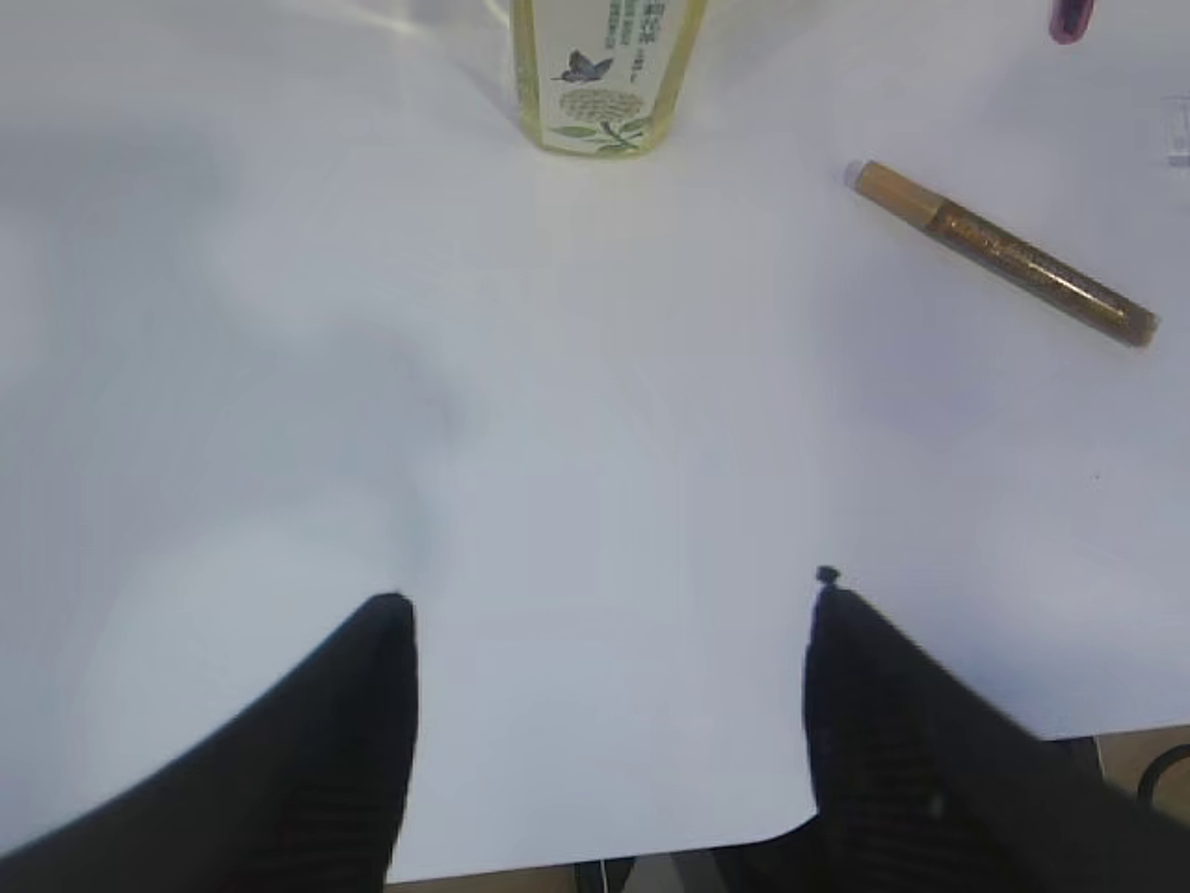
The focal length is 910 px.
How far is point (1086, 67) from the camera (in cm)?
38.0
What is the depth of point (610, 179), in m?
0.363
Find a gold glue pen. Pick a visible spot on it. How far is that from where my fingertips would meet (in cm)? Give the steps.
Where the fingertips would meet: at (613, 657), depth ≈ 12.0 cm
Gold glue pen: at (1004, 250), depth ≈ 35.7 cm
Ahead = object depth − fingertip depth = 35.7 − 12.0 = 23.7 cm
Right of the fingertips ≈ 15.6 cm
Down from the fingertips ≈ -9.6 cm
Total distance = √(ahead² + right² + down²) = √(23.7² + 15.6² + (-9.6)²) = 30.0 cm
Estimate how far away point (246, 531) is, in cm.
33.9
